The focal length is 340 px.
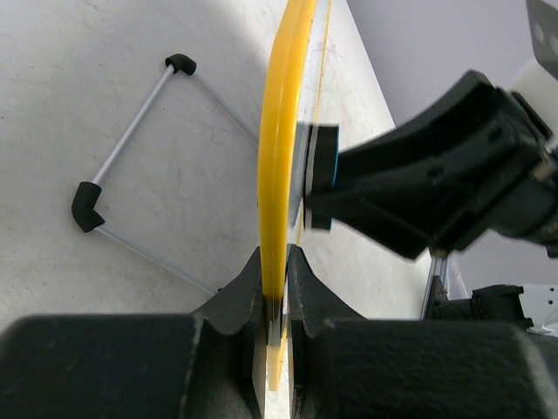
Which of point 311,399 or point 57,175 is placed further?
point 57,175

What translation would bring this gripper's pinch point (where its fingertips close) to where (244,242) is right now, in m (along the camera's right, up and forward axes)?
(-0.026, -0.003, 0.109)

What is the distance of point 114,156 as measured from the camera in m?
0.193

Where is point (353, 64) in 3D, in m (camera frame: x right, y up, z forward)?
(0.124, 0.258, 0.583)

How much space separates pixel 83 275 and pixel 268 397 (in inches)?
6.19

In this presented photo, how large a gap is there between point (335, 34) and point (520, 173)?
45.9 cm

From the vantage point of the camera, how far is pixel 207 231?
0.767 feet

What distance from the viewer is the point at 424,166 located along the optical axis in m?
0.198

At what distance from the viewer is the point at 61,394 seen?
0.098 feet

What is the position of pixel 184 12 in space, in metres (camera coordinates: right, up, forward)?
(-0.073, 0.152, 0.254)

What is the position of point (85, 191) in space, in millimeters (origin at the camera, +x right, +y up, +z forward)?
(-100, 12, 173)

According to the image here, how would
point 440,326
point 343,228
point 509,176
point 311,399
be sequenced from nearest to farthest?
point 440,326 < point 311,399 < point 509,176 < point 343,228

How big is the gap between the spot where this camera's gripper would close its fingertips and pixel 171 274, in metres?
0.089

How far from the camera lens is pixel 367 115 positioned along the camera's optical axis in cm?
58.3

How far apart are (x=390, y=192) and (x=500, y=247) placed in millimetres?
798

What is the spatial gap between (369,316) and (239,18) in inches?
13.54

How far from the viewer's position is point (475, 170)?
0.592 feet

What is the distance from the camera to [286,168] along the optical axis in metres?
0.078

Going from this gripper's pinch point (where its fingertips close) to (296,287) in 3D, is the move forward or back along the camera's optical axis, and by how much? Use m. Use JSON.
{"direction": "back", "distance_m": 0.053}

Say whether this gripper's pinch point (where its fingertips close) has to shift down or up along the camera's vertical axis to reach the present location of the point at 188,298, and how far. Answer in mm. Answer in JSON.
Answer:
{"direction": "down", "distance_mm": 35}

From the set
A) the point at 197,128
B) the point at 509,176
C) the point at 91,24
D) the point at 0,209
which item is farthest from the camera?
the point at 197,128

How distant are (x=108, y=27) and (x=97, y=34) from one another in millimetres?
10

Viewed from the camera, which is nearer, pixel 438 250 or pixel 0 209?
pixel 0 209

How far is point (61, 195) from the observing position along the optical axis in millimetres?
170

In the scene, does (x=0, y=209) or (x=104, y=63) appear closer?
(x=0, y=209)

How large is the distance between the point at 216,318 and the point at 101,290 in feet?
0.423

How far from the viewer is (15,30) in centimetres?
17.0
